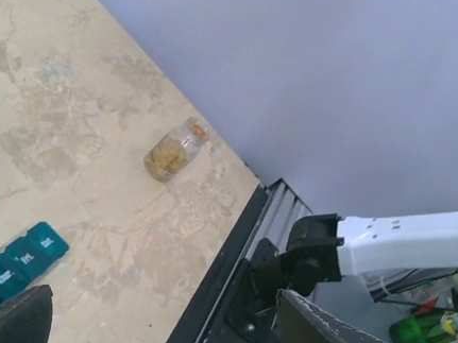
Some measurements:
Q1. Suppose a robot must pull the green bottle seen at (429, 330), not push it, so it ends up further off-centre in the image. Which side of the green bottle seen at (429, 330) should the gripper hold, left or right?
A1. right

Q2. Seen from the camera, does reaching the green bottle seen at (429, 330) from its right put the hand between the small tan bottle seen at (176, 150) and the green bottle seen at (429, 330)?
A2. no

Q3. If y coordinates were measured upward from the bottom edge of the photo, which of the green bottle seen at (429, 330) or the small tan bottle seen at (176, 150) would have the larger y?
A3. the small tan bottle

